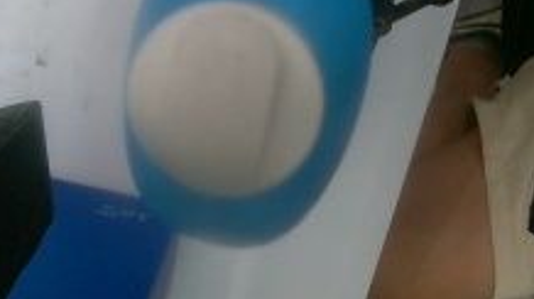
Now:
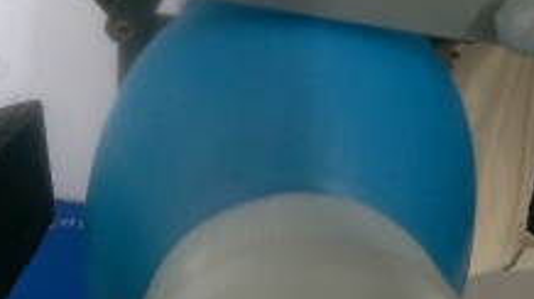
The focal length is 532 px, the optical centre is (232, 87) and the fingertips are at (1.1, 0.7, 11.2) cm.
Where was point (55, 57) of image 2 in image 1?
[119, 60]
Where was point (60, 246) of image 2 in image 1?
[107, 228]
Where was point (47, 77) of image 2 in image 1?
[113, 78]
